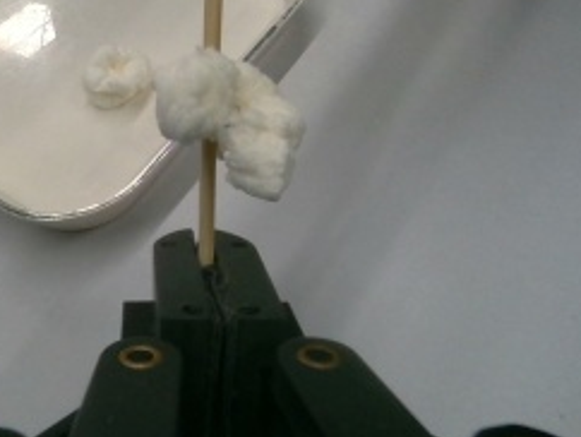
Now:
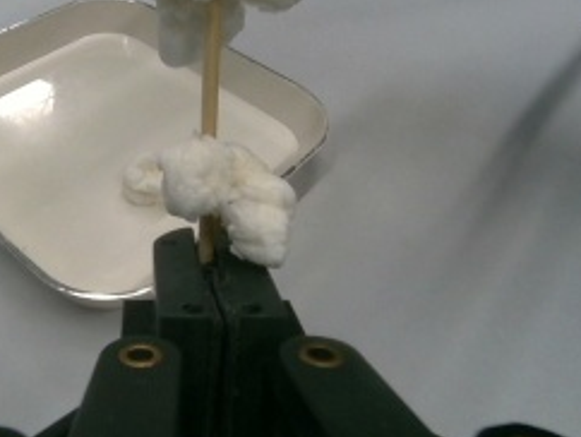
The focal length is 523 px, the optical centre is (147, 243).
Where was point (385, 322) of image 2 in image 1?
[403, 186]
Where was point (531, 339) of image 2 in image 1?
out of view
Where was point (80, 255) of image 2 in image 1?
[51, 177]
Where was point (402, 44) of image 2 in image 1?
out of view
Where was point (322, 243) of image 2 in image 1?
[322, 110]
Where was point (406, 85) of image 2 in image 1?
out of view
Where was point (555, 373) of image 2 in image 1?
out of view
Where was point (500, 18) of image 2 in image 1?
out of view
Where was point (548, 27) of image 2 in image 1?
out of view
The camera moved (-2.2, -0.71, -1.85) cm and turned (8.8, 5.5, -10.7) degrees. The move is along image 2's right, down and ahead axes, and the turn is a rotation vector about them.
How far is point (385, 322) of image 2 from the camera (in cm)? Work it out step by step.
In image 1: (403, 186)
Lens distortion: small
Without the rotation = (403, 186) rotated by (-8.8, -5.5, 10.7) degrees = (342, 309)
Shift in x = 342 - 385 = -43 px
Pixels from centre = 342 - 147 = 195 px
Depth = (focal length * move right - pixels from centre * move ahead) / shift = (523 * (-2.2) - 195 * (-1.85)) / (-43) = (-1150.6 - (-360.75)) / (-43) = -789.85 / (-43) = 18.4 cm
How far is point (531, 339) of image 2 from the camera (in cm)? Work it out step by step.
In image 1: out of view, so can't triangulate
Estimated depth ≈ 18.3 cm
